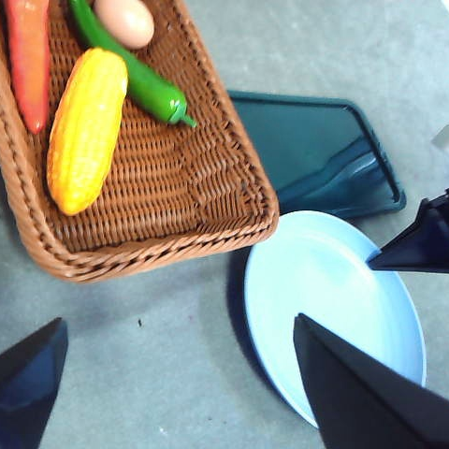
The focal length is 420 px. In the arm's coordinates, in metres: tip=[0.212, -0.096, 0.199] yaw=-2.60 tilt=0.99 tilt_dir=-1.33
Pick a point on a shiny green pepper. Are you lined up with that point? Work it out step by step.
Shiny green pepper: at (137, 76)
Where the gripper would land if lowered straight down: (62, 419)
Offset right in the image ≈ 0.015 m
Offset up in the image ≈ 0.267 m
Image right, in the arm's axes = (cos(yaw), sin(yaw)) = (cos(-2.60), sin(-2.60)) = (-0.857, -0.516)
Image up, in the arm's axes = (-sin(yaw), cos(yaw)) = (0.516, -0.857)
Move = offset right · image right + offset up · image up = 0.015 · (-0.857, -0.516) + 0.267 · (0.516, -0.857) = (0.125, -0.237) m
New position = tip + move = (0.212, -0.096) + (0.125, -0.237) = (0.337, -0.333) m
Distance to move = √(0.125² + (-0.237)²) = 0.268 m
Lined up (within 0.02 m)? 0.268 ≥ 0.02, so no
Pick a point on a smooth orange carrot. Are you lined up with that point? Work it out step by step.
Smooth orange carrot: at (28, 57)
Where the gripper would land if lowered straight down: (62, 419)
Offset right in the image ≈ -0.071 m
Offset up in the image ≈ 0.234 m
Image right, in the arm's axes = (cos(yaw), sin(yaw)) = (cos(-2.60), sin(-2.60)) = (-0.857, -0.516)
Image up, in the arm's axes = (-sin(yaw), cos(yaw)) = (0.516, -0.857)
Move = offset right · image right + offset up · image up = -0.071 · (-0.857, -0.516) + 0.234 · (0.516, -0.857) = (0.182, -0.164) m
New position = tip + move = (0.212, -0.096) + (0.182, -0.164) = (0.394, -0.260) m
Distance to move = √(0.182² + (-0.164)²) = 0.245 m
Lined up (within 0.02 m)? 0.245 ≥ 0.02, so no
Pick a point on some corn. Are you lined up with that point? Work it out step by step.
Corn: at (88, 128)
Where the gripper would land if lowered straight down: (62, 419)
Offset right in the image ≈ -0.021 m, after correcting for the viewing angle (in raw pixels, the point is right of the landing spot)
Offset up in the image ≈ 0.178 m
Image right, in the arm's axes = (cos(yaw), sin(yaw)) = (cos(-2.60), sin(-2.60)) = (-0.857, -0.516)
Image up, in the arm's axes = (-sin(yaw), cos(yaw)) = (0.516, -0.857)
Move = offset right · image right + offset up · image up = -0.021 · (-0.857, -0.516) + 0.178 · (0.516, -0.857) = (0.110, -0.142) m
New position = tip + move = (0.212, -0.096) + (0.110, -0.142) = (0.322, -0.238) m
Distance to move = √(0.110² + (-0.142)²) = 0.180 m
Lined up (within 0.02 m)? 0.180 ≥ 0.02, so no
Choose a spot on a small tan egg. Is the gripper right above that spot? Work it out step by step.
Small tan egg: at (123, 21)
Where the gripper would land if lowered straight down: (62, 419)
Offset right in the image ≈ -0.004 m
Offset up in the image ≈ 0.322 m
Image right, in the arm's axes = (cos(yaw), sin(yaw)) = (cos(-2.60), sin(-2.60)) = (-0.857, -0.516)
Image up, in the arm's axes = (-sin(yaw), cos(yaw)) = (0.516, -0.857)
Move = offset right · image right + offset up · image up = -0.004 · (-0.857, -0.516) + 0.322 · (0.516, -0.857) = (0.170, -0.274) m
New position = tip + move = (0.212, -0.096) + (0.170, -0.274) = (0.382, -0.370) m
Distance to move = √(0.170² + (-0.274)²) = 0.322 m
Lined up (within 0.02 m)? 0.322 ≥ 0.02, so no
